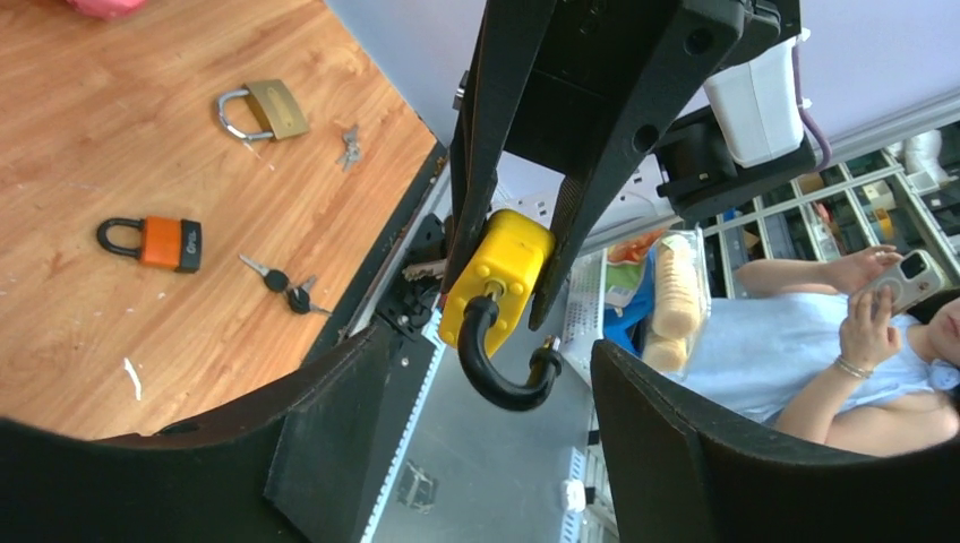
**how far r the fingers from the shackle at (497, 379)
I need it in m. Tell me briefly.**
The straight-line distance between the gripper tips and the shackle at (497, 379) is 0.02 m.

